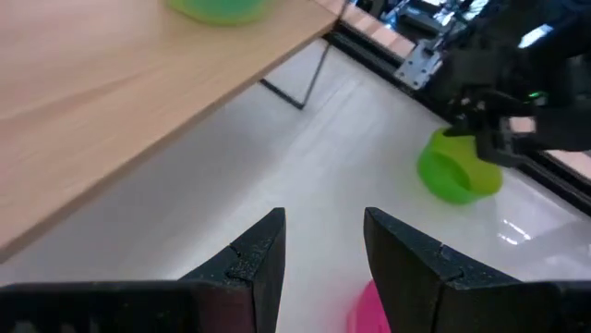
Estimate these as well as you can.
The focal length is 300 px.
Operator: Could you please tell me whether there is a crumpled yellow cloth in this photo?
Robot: No, there is no crumpled yellow cloth in view.
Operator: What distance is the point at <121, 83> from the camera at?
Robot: About 20.1 centimetres.
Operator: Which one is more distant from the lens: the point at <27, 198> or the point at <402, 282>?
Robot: The point at <27, 198>.
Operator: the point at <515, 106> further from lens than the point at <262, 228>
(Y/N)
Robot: Y.
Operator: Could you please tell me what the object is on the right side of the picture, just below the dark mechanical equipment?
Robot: It is a bright green, rounded container that looks like a bowl or cup.
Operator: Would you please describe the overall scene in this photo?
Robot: The view looks over a pale, smooth surface, with a light wooden board or tabletop across the upper left and black gripper fingers at the bottom. Green and pink items are visible, some only partly in frame. Dark mechanical equipment, which looks like a robot arm, reaches in at the upper right.
